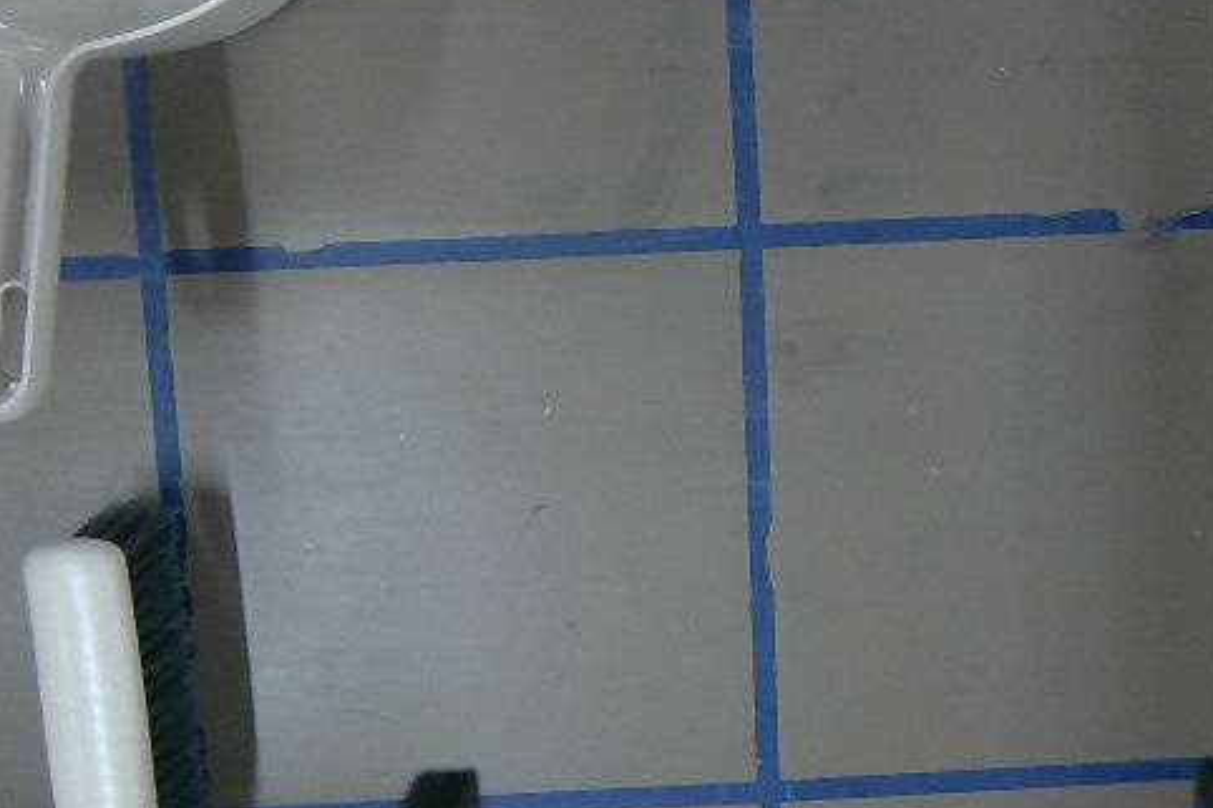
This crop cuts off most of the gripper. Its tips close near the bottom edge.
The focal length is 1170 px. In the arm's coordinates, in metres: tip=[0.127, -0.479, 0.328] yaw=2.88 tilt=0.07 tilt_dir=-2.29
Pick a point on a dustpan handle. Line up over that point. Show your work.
Dustpan handle: pixel (13, 200)
Spot straight below the gripper: (759, 481)
Offset right in the picture ≈ -0.253 m
Offset up in the picture ≈ 0.115 m
Picture right, in the arm's axes = (cos(yaw), sin(yaw)) = (cos(2.88), sin(2.88)) = (-0.966, 0.259)
Picture up, in the arm's axes = (-sin(yaw), cos(yaw)) = (-0.259, -0.966)
Move = offset right × picture right + offset up × picture up = -0.253 × (-0.966, 0.259) + 0.115 × (-0.259, -0.966) = (0.215, -0.177) m
New position = tip + move = (0.127, -0.479) + (0.215, -0.177) = (0.342, -0.656) m
Length of the move = √(0.215² + (-0.177)²) = 0.278 m
Already lined up (within 0.02 m)? 0.278 ≥ 0.02, so no
